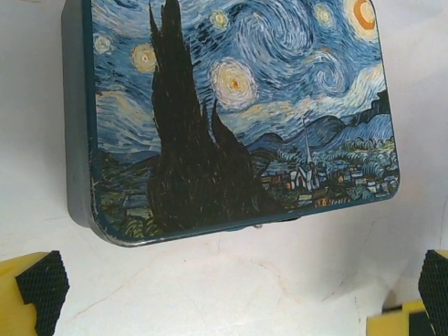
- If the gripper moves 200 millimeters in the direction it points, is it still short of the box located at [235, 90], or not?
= no
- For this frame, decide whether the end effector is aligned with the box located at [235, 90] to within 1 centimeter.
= no
